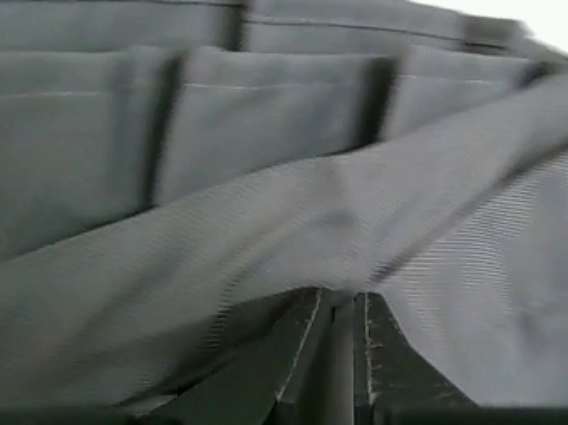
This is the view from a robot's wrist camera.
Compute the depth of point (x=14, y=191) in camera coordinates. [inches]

roughly 5.3 inches

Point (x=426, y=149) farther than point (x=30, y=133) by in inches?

roughly 2.0 inches

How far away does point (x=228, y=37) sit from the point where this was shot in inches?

roughly 6.1 inches

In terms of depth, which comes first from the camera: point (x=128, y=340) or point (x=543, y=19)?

point (x=128, y=340)

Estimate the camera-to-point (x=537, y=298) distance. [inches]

roughly 8.2 inches

